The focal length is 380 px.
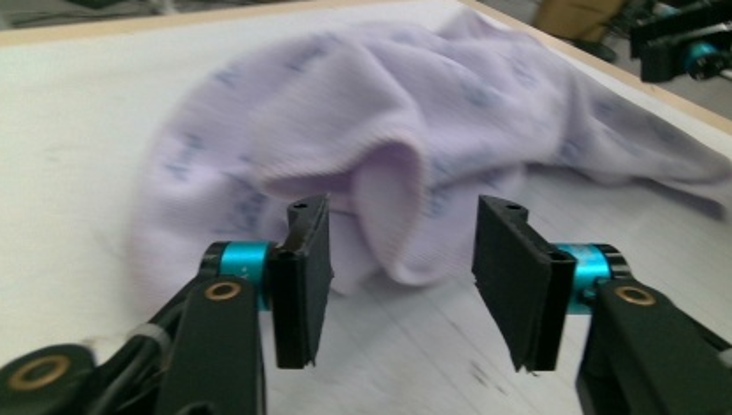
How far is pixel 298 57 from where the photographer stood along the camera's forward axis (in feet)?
0.628

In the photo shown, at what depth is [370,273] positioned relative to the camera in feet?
0.583

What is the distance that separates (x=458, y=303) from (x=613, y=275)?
10.6 cm

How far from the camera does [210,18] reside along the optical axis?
0.354 m

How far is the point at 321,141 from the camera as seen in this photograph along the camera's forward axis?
12.9 centimetres

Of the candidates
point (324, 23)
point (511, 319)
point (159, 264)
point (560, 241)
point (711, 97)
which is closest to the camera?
point (511, 319)

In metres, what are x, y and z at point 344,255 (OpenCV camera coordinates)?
(-0.009, 0.020, 0.159)

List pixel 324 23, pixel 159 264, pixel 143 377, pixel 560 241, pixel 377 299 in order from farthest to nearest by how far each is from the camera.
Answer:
pixel 324 23, pixel 560 241, pixel 377 299, pixel 159 264, pixel 143 377

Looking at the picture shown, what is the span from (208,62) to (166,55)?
31 mm

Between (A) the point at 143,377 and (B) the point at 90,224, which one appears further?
(B) the point at 90,224

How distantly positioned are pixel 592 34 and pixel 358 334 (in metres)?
2.909

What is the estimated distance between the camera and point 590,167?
0.253m

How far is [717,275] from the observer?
21.8 cm

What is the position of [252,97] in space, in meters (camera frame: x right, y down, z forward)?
(-0.054, -0.053, 0.182)

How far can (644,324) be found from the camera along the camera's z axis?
5.9 cm

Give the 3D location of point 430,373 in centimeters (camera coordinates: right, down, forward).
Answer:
(2.5, 6.5, 14.9)

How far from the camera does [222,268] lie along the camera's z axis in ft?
0.249

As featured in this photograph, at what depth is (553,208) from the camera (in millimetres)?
235

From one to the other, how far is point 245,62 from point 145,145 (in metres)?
0.080

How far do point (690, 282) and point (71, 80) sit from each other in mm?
391

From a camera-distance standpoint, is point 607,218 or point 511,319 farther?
point 607,218

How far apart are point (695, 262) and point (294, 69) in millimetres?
253

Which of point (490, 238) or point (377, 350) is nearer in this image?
point (490, 238)
